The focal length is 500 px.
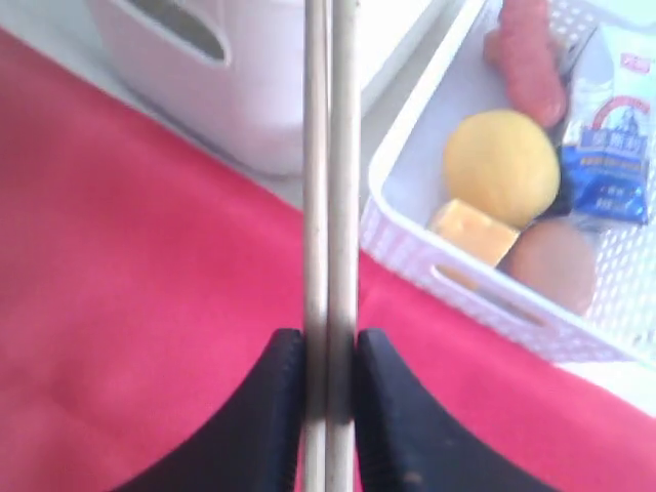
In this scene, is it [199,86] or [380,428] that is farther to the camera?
[199,86]

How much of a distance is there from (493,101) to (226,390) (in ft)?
0.785

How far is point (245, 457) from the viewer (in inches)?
2.67

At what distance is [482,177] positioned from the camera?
0.261 metres

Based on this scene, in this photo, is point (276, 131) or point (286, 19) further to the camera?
point (276, 131)

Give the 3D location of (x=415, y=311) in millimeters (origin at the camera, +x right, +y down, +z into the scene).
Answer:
(47, 44, 265)

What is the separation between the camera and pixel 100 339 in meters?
0.246

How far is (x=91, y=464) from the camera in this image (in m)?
0.228

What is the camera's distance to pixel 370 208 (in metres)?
0.215

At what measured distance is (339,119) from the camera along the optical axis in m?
0.113

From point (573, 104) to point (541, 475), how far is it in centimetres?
19.2

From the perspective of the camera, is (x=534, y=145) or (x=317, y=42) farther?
(x=534, y=145)

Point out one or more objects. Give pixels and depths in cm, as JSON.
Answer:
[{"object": "egg", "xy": [554, 267], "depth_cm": 25.3}, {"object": "milk carton", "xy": [615, 154], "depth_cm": 26.5}, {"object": "lemon", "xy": [502, 165], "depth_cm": 25.8}, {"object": "white lattice basket", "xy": [410, 257], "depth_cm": 23.3}, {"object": "chopsticks", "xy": [330, 154], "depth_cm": 11.4}, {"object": "sausage", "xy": [528, 56], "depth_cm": 28.7}]

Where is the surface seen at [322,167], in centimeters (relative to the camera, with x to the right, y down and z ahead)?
(-0.1, -1.3, 11.4)

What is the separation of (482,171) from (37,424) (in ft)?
0.799

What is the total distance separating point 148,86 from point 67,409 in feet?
0.536

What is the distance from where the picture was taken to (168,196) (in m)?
0.270

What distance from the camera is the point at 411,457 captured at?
0.068 meters
